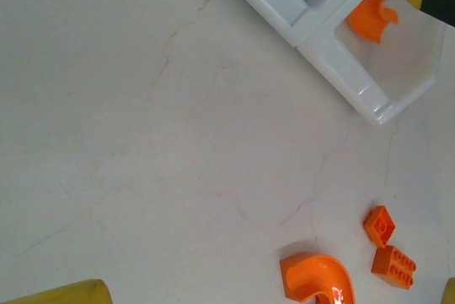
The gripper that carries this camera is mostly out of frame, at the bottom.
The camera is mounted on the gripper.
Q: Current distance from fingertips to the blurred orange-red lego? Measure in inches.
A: Around 13.3 inches, I'd say.
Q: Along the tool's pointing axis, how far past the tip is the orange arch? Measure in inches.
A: 5.6 inches.
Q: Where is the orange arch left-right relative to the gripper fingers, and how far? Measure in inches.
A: From here, 1.5 inches to the right.
